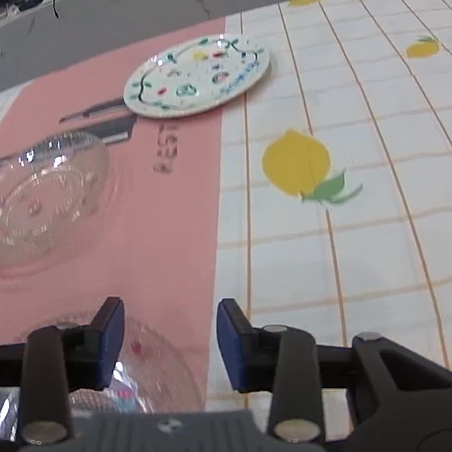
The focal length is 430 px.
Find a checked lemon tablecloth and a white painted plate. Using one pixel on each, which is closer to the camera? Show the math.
Checked lemon tablecloth: at (438, 221), depth ≈ 21.4 cm
White painted plate: at (197, 84), depth ≈ 39.4 cm
Compare the depths: 21.4 < 39.4
Closer to the camera: checked lemon tablecloth
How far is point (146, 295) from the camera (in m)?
0.254
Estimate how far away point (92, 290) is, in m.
0.271
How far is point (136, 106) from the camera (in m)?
0.391
